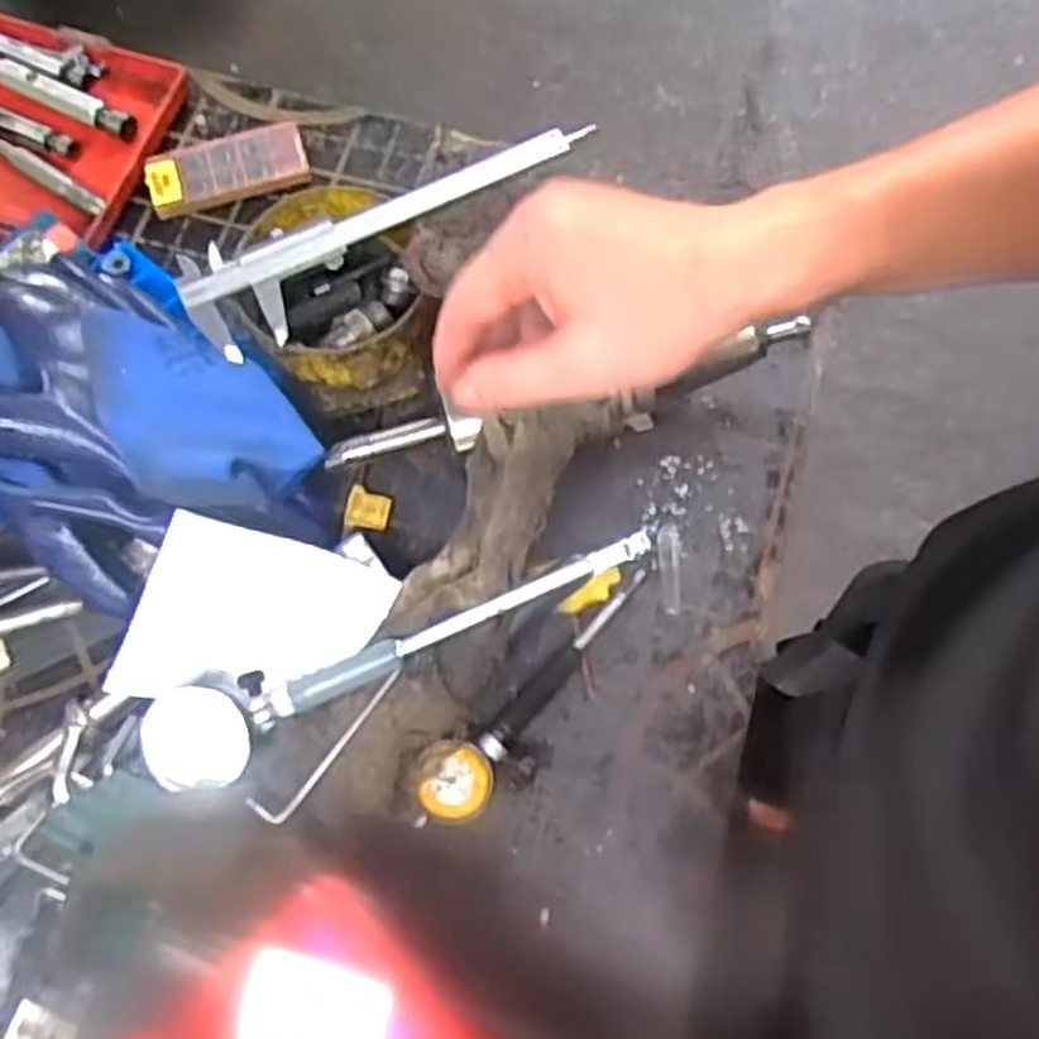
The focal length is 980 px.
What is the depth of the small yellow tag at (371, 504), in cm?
55.3
